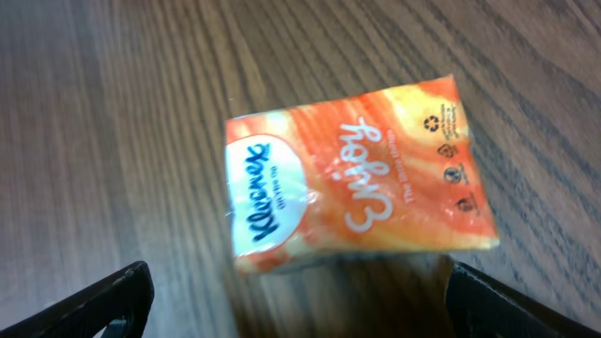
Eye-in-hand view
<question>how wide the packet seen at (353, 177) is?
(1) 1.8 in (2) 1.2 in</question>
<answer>1</answer>
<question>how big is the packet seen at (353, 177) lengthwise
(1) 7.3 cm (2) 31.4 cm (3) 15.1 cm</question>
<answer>1</answer>
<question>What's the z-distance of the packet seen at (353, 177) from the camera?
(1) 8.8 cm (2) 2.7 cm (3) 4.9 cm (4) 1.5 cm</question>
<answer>1</answer>
